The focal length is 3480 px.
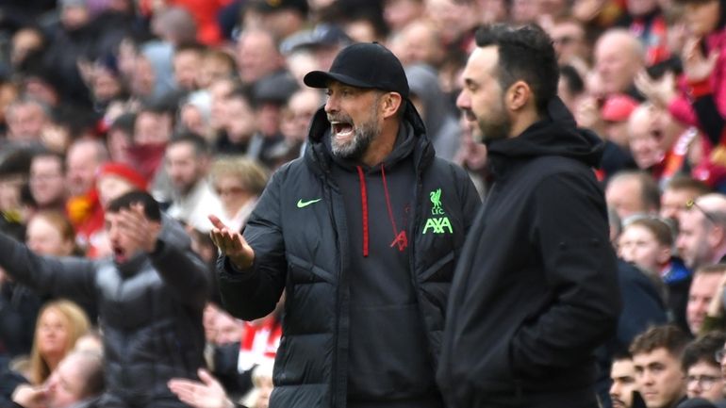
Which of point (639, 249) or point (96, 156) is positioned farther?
point (96, 156)

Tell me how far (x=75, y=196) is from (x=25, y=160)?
0.69 m

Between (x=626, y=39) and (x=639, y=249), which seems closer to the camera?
(x=639, y=249)

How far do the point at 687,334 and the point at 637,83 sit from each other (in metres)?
5.34

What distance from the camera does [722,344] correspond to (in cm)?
1523

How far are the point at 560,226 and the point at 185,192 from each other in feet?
51.2

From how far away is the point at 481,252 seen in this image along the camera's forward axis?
10727 millimetres

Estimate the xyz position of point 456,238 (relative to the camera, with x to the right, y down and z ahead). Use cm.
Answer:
(35, 13, 1296)

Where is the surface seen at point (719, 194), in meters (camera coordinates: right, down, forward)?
(1.96, -0.05, 19.16)

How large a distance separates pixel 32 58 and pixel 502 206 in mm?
27209

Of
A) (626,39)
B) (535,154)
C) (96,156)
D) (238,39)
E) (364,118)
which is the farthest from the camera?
(238,39)

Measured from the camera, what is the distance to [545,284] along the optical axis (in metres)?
10.6

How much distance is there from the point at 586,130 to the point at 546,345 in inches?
39.0

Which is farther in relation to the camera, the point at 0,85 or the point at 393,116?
the point at 0,85

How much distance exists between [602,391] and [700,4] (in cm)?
570

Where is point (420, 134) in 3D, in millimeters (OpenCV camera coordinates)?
(224, -269, 13437)

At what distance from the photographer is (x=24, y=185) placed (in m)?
28.1

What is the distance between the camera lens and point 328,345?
41.1 ft

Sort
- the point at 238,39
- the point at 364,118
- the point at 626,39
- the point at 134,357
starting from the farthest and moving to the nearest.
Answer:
the point at 238,39, the point at 626,39, the point at 134,357, the point at 364,118

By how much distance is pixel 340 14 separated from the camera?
30891 mm

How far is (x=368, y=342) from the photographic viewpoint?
41.3 ft

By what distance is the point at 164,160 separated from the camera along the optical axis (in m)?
28.1

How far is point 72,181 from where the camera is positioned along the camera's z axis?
28719mm
